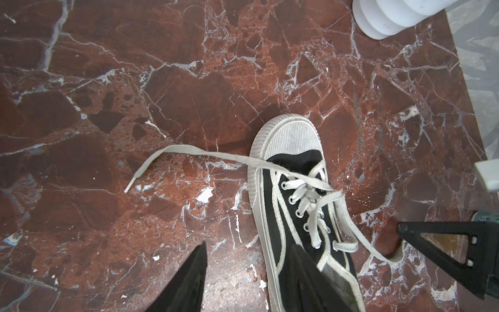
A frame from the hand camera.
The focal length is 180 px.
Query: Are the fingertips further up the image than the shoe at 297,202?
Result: nope
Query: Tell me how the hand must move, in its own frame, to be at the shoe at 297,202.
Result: right: 53 mm, down: 36 mm, forward: 82 mm
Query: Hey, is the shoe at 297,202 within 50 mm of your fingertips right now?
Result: nope
